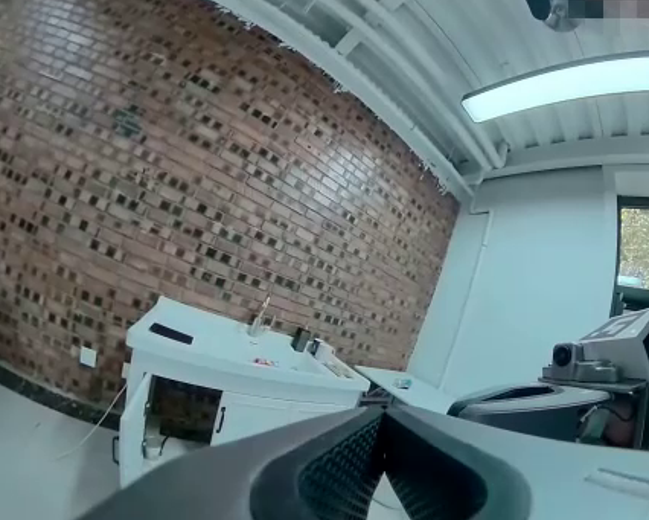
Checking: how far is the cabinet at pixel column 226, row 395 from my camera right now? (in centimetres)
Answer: 78.7 centimetres
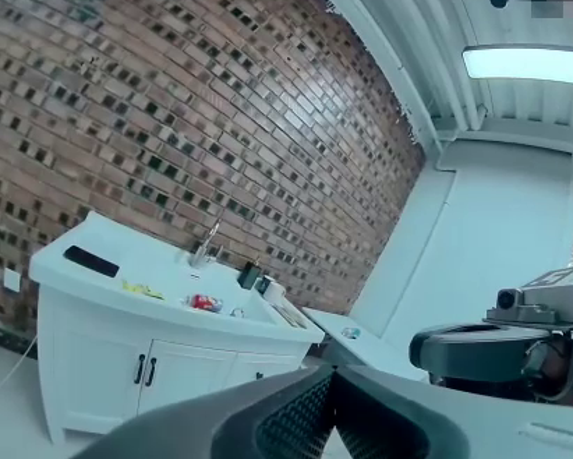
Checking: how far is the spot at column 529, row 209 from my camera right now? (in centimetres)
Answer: 90.9 centimetres
